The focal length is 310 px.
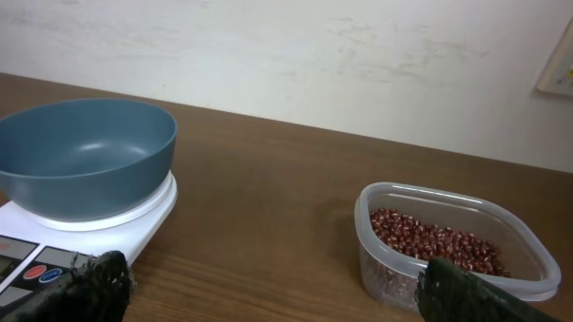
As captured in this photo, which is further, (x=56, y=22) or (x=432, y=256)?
(x=56, y=22)

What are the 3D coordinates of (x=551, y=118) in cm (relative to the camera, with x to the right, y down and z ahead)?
(47.0, -7.6, 55.3)

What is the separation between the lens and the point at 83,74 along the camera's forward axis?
65.3 centimetres

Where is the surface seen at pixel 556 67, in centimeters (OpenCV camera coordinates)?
(44.0, -15.2, 50.8)

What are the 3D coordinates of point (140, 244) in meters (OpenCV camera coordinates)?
(-0.138, 0.079, 0.288)

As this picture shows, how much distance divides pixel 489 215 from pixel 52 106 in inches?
18.87

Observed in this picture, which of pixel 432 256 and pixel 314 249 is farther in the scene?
pixel 314 249

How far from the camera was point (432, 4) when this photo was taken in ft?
1.630

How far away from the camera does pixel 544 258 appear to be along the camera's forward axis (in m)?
0.262

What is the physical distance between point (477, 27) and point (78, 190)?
595mm

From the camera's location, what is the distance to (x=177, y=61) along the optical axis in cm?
60.7

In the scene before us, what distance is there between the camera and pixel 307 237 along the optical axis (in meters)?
0.353

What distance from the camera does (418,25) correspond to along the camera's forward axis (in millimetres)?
514

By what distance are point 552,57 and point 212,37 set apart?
0.581m

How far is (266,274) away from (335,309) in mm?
72

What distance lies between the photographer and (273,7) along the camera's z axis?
535 millimetres

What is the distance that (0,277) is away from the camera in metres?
0.242

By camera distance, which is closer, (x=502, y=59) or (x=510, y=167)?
(x=502, y=59)

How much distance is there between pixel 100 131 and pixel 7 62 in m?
0.538

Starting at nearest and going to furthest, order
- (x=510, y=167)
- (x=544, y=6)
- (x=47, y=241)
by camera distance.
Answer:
(x=47, y=241), (x=544, y=6), (x=510, y=167)

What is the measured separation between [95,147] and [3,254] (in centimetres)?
14.2

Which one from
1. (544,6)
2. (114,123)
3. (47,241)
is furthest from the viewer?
(544,6)

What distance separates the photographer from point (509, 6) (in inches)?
18.97
